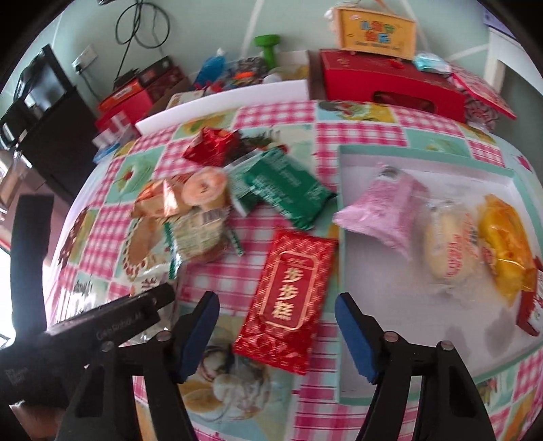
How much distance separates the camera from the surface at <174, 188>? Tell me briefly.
Somewhere near 7.9 inches.
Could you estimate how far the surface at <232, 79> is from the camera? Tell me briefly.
It's about 17.6 inches away.
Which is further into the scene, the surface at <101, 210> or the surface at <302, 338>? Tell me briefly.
The surface at <101, 210>.
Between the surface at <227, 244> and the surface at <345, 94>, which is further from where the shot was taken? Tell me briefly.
The surface at <345, 94> is the farther one.
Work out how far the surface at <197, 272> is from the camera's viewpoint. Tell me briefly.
Somewhere near 7.7 inches.
